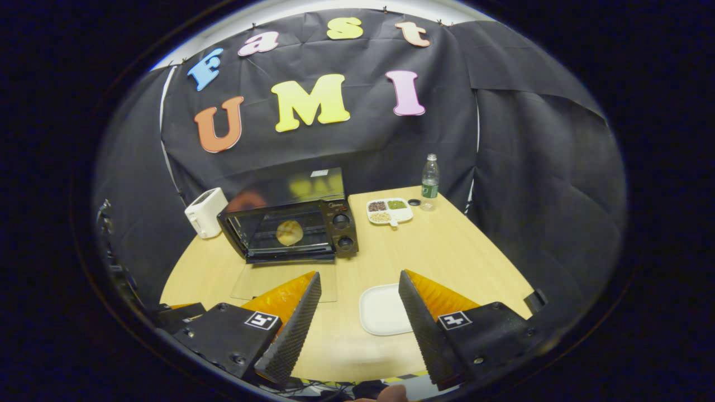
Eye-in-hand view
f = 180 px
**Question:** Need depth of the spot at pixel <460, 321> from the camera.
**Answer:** 5.8 centimetres

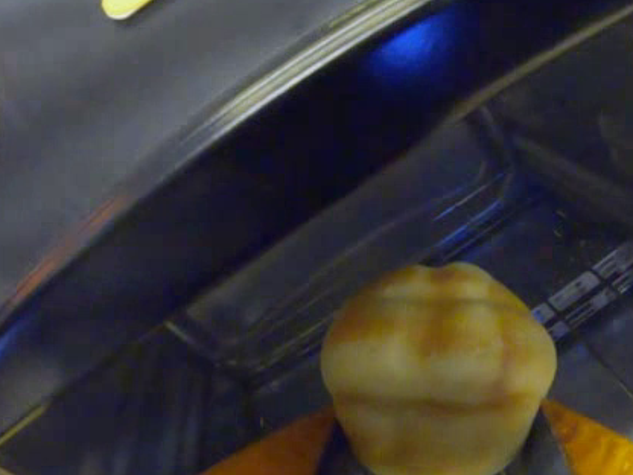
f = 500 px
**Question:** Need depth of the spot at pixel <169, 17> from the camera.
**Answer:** 48.7 centimetres

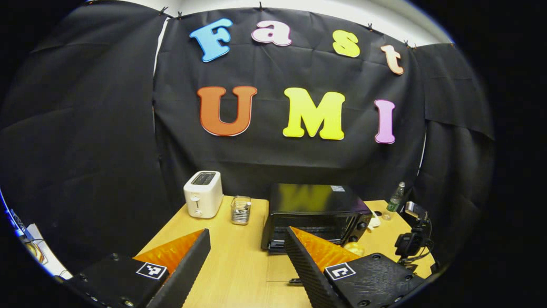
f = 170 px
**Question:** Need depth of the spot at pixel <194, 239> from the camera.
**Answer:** 10.7 centimetres

